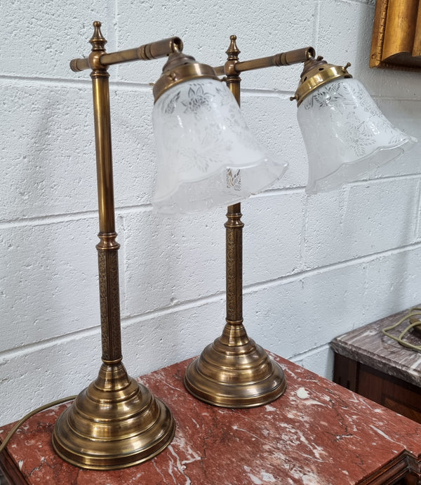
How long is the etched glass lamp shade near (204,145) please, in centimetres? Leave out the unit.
16.7

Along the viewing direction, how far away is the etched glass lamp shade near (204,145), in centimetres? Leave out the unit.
81.3

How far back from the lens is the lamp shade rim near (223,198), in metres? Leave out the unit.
0.883

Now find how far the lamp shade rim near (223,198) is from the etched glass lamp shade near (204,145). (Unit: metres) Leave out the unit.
0.089

